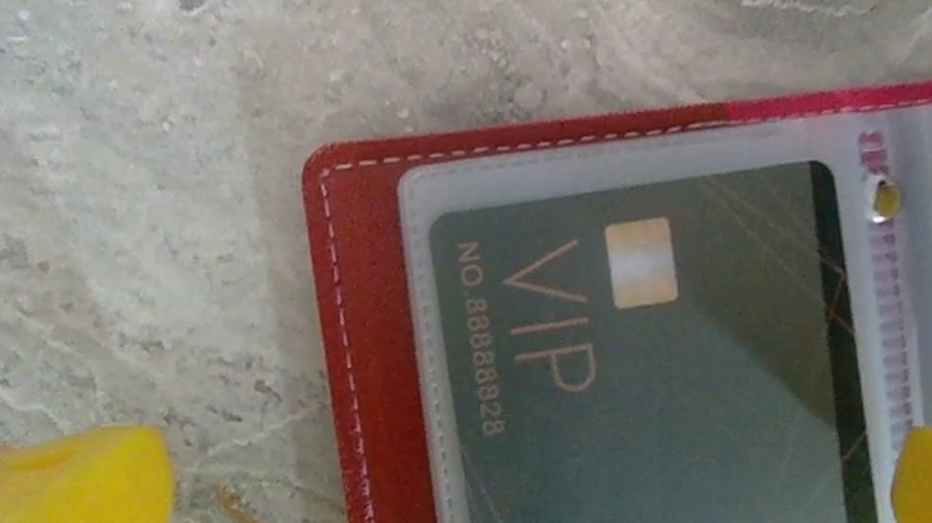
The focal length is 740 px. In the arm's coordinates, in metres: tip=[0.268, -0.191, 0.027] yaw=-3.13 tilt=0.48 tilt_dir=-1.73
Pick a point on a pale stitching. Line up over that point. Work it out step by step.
Pale stitching: at (925, 99)
Spot straight below the gripper: (530, 465)
Offset right in the picture ≈ 0.059 m
Offset up in the picture ≈ 0.048 m
Picture right, in the arm's axes = (cos(yaw), sin(yaw)) = (cos(-3.13), sin(-3.13)) = (-1.000, -0.012)
Picture up, in the arm's axes = (-sin(yaw), cos(yaw)) = (0.012, -1.000)
Move = offset right × picture right + offset up × picture up = 0.059 × (-1.000, -0.012) + 0.048 × (0.012, -1.000) = (-0.058, -0.049) m
New position = tip + move = (0.268, -0.191) + (-0.058, -0.049) = (0.210, -0.240) m
Distance to move = √((-0.058)² + (-0.049)²) = 0.076 m
Lined up already (within 0.02 m)? 0.076 ≥ 0.02, so no
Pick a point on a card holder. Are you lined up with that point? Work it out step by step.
Card holder: at (675, 473)
Spot straight below the gripper: (530, 465)
Offset right in the picture ≈ 0.020 m
Offset up in the picture ≈ -0.002 m
Picture right, in the arm's axes = (cos(yaw), sin(yaw)) = (cos(-3.13), sin(-3.13)) = (-1.000, -0.012)
Picture up, in the arm's axes = (-sin(yaw), cos(yaw)) = (0.012, -1.000)
Move = offset right × picture right + offset up × picture up = 0.020 × (-1.000, -0.012) + (-0.002) × (0.012, -1.000) = (-0.020, 0.002) m
New position = tip + move = (0.268, -0.191) + (-0.020, 0.002) = (0.248, -0.189) m
Distance to move = √((-0.020)² + 0.002²) = 0.02010 m
Lined up (within 0.02 m)? 0.02010 ≥ 0.02, so no
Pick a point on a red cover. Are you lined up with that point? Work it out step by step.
Red cover: at (352, 178)
Spot straight below the gripper: (530, 465)
Offset right in the picture ≈ -0.023 m
Offset up in the picture ≈ 0.037 m
Picture right, in the arm's axes = (cos(yaw), sin(yaw)) = (cos(-3.13), sin(-3.13)) = (-1.000, -0.012)
Picture up, in the arm's axes = (-sin(yaw), cos(yaw)) = (0.012, -1.000)
Move = offset right × picture right + offset up × picture up = -0.023 × (-1.000, -0.012) + 0.037 × (0.012, -1.000) = (0.023, -0.037) m
New position = tip + move = (0.268, -0.191) + (0.023, -0.037) = (0.291, -0.228) m
Distance to move = √(0.023² + (-0.037)²) = 0.044 m
Lined up (within 0.02 m)? 0.044 ≥ 0.02, so no
